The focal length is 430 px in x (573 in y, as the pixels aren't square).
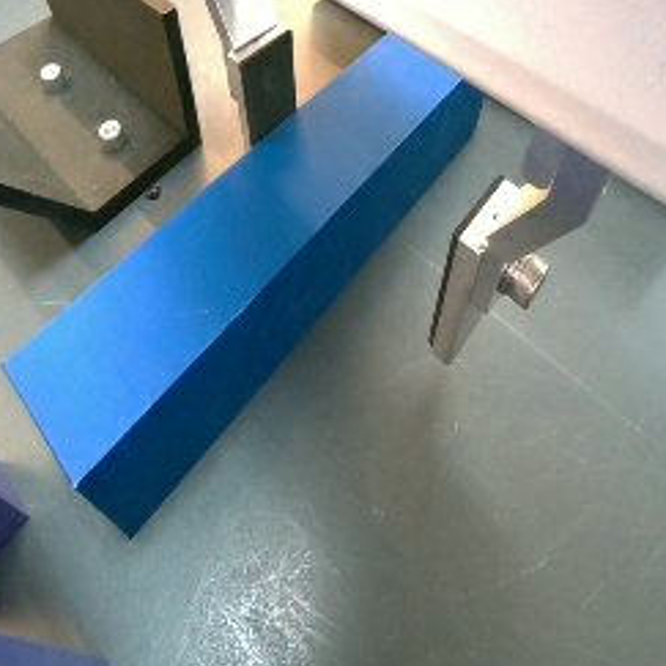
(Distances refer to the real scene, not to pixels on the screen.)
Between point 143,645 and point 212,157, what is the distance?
151 millimetres

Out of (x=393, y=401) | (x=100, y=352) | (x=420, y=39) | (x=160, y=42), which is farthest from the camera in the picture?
(x=160, y=42)

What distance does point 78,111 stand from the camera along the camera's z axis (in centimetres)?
20.2

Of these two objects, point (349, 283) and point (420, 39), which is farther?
point (349, 283)

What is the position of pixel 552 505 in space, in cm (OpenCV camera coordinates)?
(7.0, 4.2, 13.7)

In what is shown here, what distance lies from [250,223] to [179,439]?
5.9 cm

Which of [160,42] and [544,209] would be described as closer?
[544,209]

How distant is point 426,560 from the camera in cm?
12.9

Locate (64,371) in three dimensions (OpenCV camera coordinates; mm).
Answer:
(-73, 8, 115)

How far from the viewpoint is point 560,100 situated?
2.41 inches

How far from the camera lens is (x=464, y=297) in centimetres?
12.0

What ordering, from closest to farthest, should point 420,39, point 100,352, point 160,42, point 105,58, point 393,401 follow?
1. point 420,39
2. point 100,352
3. point 393,401
4. point 160,42
5. point 105,58

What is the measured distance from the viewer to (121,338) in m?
0.12

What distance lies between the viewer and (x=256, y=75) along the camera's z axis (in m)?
0.15

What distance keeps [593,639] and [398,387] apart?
0.08 metres

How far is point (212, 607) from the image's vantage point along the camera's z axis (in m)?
0.12

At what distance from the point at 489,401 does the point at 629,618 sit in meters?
0.06

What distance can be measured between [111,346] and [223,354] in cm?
3.2

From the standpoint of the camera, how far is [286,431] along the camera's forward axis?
145 millimetres

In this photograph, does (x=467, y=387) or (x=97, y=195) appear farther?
(x=97, y=195)

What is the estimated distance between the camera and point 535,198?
0.317 ft

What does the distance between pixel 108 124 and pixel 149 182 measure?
1.03 inches

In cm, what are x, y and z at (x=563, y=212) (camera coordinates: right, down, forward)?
(4.9, -1.9, 9.1)
